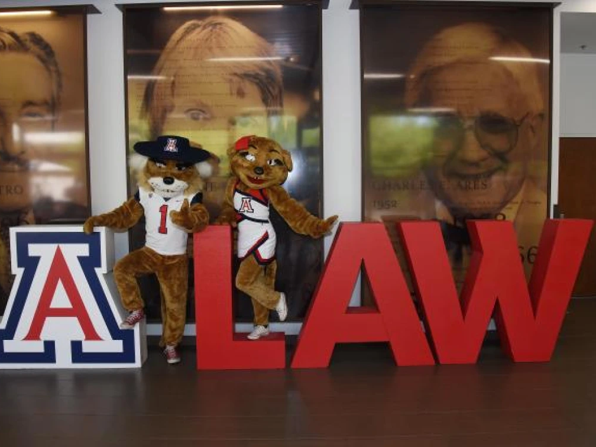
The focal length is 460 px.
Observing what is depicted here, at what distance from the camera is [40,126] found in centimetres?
306

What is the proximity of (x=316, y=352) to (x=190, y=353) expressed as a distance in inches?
33.7

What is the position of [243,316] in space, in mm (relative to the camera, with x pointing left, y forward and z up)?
(369, 3143, -634)

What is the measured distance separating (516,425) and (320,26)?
8.17ft

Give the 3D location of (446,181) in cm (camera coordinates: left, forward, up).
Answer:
(-101, 315, 29)

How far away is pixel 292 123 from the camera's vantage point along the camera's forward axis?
304 cm

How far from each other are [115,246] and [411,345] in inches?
79.9

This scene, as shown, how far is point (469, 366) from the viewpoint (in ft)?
8.91

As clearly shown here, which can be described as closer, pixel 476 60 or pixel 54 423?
pixel 54 423

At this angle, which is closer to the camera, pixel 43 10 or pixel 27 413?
pixel 27 413

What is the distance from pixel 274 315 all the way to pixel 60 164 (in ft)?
5.82

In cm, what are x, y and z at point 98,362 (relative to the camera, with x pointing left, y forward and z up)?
(118, 270, -82)

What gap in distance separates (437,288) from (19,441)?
7.22 ft

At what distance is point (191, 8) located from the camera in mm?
3007

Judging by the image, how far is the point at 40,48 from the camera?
3.04m

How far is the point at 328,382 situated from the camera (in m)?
2.49

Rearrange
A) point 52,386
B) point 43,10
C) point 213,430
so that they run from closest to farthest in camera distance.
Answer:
point 213,430 < point 52,386 < point 43,10

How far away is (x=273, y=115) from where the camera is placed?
9.99 ft

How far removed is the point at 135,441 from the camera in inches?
75.1

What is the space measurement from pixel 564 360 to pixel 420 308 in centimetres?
93

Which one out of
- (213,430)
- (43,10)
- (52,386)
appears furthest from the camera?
(43,10)

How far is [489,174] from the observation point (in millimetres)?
3176

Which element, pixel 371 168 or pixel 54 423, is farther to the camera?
pixel 371 168
